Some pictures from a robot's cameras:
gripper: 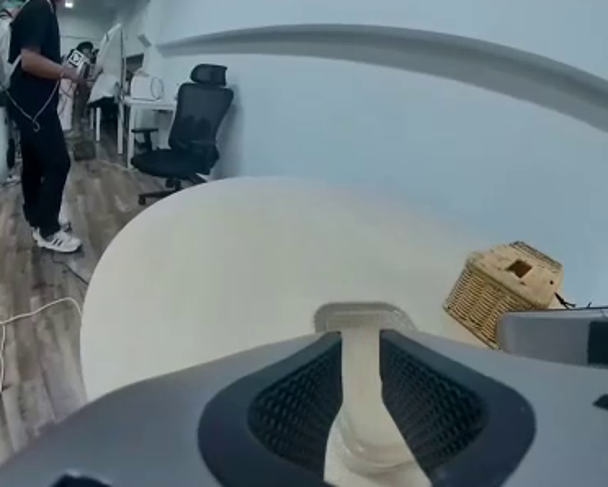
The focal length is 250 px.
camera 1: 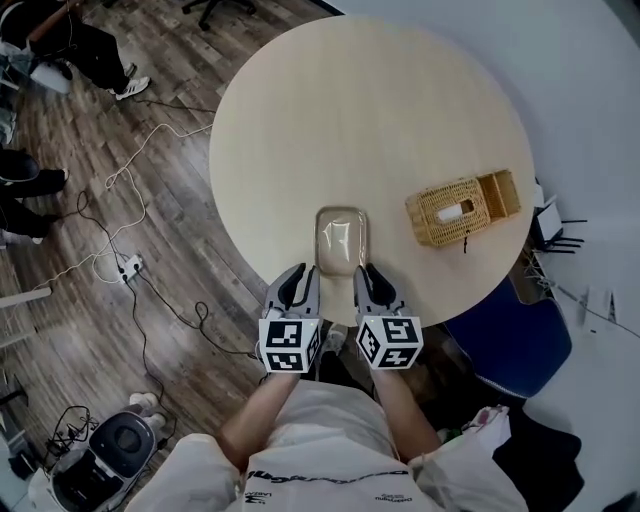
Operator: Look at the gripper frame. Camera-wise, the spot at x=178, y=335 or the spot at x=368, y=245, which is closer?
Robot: the spot at x=178, y=335
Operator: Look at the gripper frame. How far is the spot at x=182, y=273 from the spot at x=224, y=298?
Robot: 74 millimeters
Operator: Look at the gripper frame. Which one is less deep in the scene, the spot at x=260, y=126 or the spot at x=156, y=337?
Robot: the spot at x=156, y=337
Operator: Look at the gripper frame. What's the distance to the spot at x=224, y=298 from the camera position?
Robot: 313 millimeters
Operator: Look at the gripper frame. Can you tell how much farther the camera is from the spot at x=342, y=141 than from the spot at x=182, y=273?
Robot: 1016 millimeters
